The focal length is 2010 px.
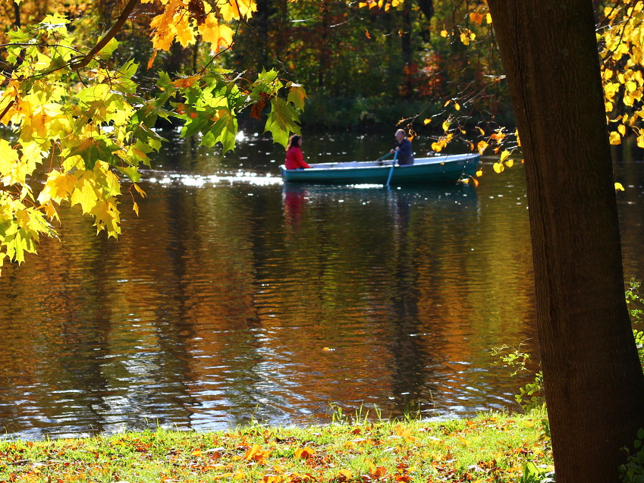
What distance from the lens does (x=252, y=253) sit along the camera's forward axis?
3717 cm

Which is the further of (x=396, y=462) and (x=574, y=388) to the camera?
(x=396, y=462)

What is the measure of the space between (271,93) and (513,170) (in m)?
57.3

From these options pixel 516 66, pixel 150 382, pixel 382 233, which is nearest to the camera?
pixel 516 66

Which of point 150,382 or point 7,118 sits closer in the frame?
point 7,118

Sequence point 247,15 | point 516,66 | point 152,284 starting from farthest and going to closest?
1. point 152,284
2. point 247,15
3. point 516,66

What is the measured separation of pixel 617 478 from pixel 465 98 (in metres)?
8.57

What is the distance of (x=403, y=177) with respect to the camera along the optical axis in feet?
192

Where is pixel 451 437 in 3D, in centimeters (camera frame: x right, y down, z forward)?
(96, 146, 1491)

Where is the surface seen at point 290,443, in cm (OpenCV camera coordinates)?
(-24, 150, 1489)

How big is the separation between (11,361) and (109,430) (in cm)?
508

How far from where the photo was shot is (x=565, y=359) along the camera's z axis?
28.4ft

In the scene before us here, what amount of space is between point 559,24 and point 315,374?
1382cm

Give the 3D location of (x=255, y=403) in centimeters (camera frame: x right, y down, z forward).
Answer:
(-66, 160, 1985)

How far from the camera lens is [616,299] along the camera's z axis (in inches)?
337

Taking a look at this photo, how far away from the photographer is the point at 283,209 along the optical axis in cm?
4918

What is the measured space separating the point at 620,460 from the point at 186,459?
19.4 feet

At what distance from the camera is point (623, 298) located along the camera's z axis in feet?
28.3

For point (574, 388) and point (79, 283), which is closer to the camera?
point (574, 388)

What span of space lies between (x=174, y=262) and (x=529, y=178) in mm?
26863

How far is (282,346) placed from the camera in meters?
24.4

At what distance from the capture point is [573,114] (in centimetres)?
843

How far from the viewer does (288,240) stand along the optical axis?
40057 millimetres
